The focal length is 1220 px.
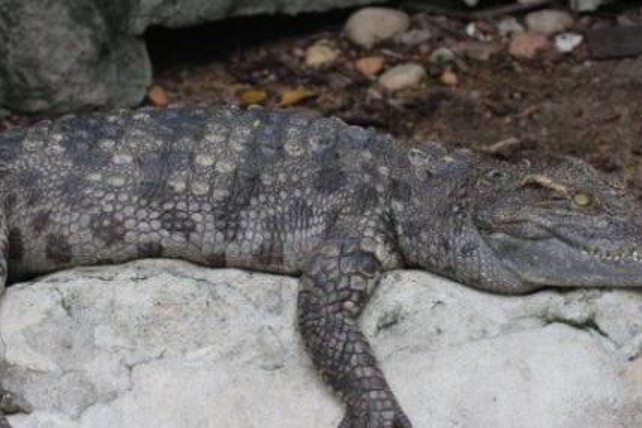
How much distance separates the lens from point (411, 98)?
6625 millimetres

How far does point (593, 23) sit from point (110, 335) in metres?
3.95

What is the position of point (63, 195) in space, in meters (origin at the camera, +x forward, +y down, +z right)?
(4.60, -0.07, -0.96)

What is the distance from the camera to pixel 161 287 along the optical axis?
4.31 metres

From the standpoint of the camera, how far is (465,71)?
6806mm

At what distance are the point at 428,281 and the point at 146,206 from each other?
1102mm

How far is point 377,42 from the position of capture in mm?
7029

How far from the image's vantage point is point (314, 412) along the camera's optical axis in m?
3.90

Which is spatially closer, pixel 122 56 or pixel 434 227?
pixel 434 227

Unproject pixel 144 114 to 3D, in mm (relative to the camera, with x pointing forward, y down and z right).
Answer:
(4829, -390, -695)

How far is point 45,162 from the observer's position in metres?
4.65

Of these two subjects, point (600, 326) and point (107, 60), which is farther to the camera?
point (107, 60)

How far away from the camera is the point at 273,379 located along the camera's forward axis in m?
3.97

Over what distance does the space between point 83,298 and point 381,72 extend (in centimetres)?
303

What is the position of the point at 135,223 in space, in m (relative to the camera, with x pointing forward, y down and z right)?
(4.58, 0.03, -0.69)

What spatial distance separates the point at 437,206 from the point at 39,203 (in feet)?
4.86

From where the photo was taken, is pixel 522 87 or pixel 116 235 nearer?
pixel 116 235

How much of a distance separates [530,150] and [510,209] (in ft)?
6.23

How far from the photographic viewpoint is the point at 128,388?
12.9 feet

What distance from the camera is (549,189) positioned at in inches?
166

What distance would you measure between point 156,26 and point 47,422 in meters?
3.43
